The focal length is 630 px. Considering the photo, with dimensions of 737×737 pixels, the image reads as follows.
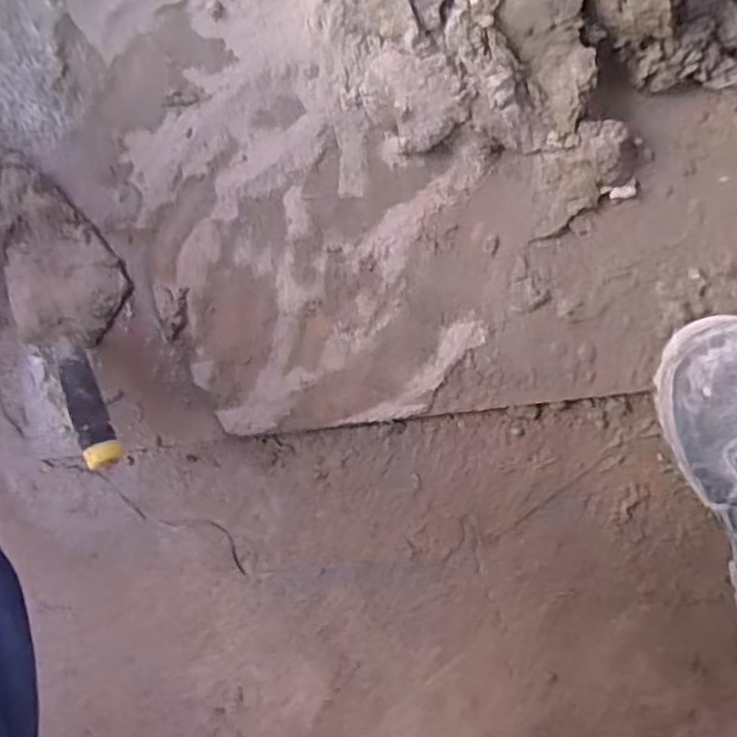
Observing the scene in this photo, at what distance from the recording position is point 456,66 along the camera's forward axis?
516 mm

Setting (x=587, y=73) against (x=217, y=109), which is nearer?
(x=587, y=73)

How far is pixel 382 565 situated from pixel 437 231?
293mm

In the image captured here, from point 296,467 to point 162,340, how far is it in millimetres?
166

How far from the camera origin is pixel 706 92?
542 millimetres

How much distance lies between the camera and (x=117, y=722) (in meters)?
0.535

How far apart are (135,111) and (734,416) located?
0.559m

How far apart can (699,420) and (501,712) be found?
11.34 inches

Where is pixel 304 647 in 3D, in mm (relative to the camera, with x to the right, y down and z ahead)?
(-58, 247, 547)

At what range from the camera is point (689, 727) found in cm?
54.1

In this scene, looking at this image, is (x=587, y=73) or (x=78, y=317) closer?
(x=587, y=73)

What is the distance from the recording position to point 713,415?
48.8 centimetres

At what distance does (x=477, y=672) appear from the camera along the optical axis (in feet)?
1.786

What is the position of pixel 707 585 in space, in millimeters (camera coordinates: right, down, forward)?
(277, 180, 545)

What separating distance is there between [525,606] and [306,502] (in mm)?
206

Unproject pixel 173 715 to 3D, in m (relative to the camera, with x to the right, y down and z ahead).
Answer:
(-0.175, 0.312, 0.541)

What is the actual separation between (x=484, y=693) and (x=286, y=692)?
6.75 inches

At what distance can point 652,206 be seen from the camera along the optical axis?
54.7 centimetres

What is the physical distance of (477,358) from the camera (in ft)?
1.798

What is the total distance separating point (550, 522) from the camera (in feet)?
1.809
